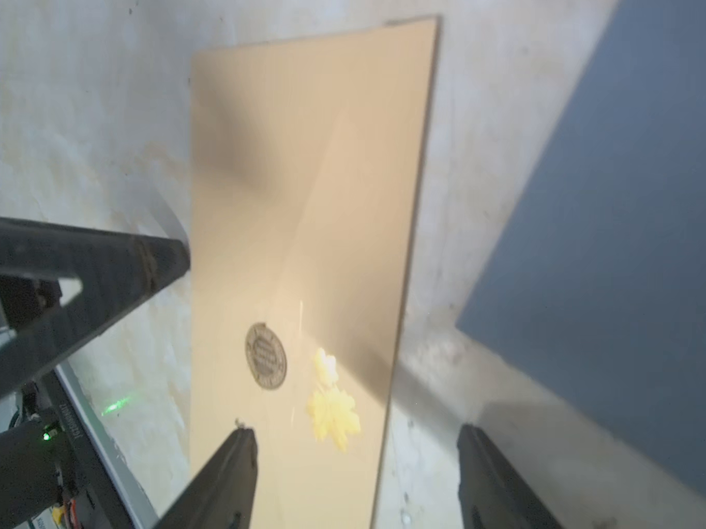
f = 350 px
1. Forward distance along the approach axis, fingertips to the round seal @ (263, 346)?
about 4.4 centimeters
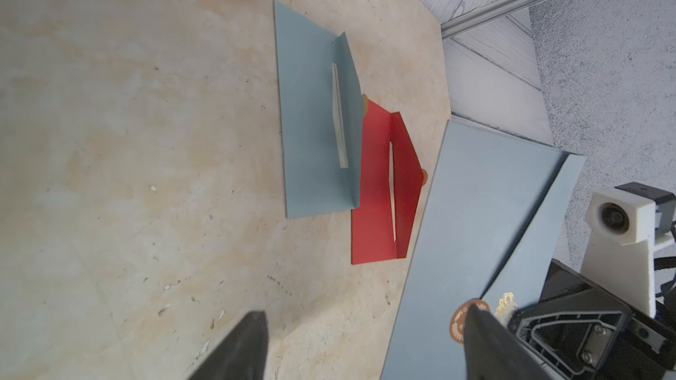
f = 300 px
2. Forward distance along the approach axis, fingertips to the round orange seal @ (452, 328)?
about 5.4 centimeters
